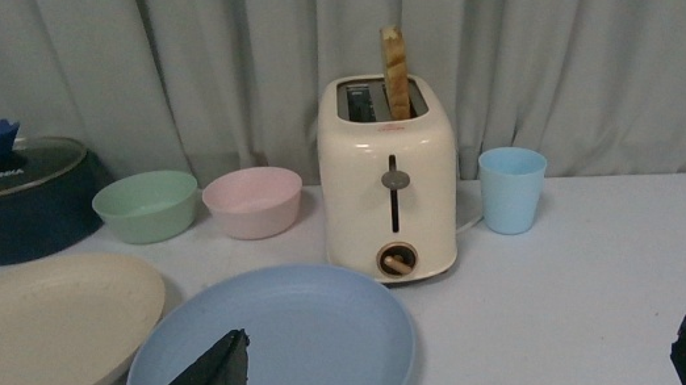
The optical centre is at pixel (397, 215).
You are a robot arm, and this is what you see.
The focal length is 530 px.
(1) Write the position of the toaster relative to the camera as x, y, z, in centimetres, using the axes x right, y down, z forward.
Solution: [-0.7, -3.7, 45.6]
